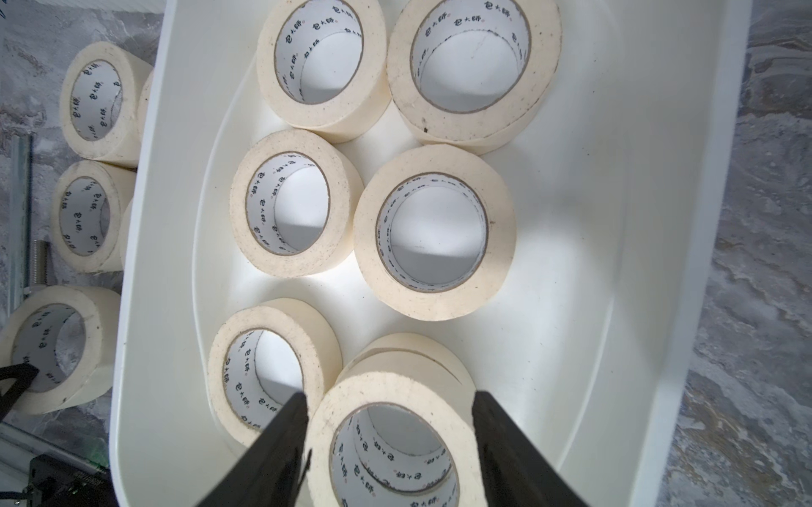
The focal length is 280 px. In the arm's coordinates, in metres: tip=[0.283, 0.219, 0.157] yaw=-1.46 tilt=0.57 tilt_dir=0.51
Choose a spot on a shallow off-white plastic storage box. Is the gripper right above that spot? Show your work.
Shallow off-white plastic storage box: pixel (576, 345)
Where the gripper would land: (437, 324)
Offset right in the image ≈ 0.100 m
Offset up in the image ≈ -0.007 m
Image right, in the arm's axes = (cos(yaw), sin(yaw)) = (cos(-1.46), sin(-1.46)) = (0.111, -0.994)
Image up, in the arm's axes = (-sin(yaw), cos(yaw)) = (0.994, 0.111)
Move = offset right × image right + offset up × image up = 0.100 × (0.111, -0.994) + (-0.007) × (0.994, 0.111) = (0.004, -0.100) m
New position = tip + move = (0.283, 0.219) + (0.004, -0.100) = (0.287, 0.119) m
Distance to move = √(0.004² + (-0.100)²) = 0.100 m
Lined up (within 0.02 m)? 0.100 ≥ 0.02, so no
